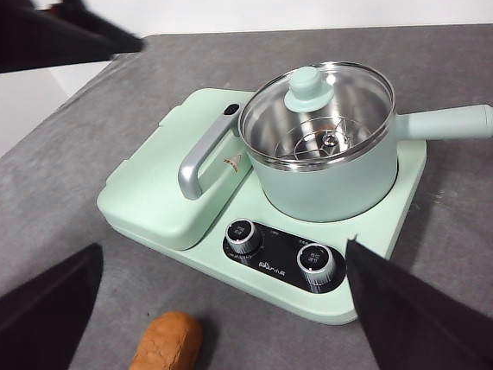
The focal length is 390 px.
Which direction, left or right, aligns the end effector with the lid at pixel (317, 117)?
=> right
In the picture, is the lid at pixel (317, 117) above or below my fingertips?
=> above
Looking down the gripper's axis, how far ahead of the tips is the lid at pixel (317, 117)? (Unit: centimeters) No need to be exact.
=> 27 centimeters
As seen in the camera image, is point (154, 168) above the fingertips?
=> yes
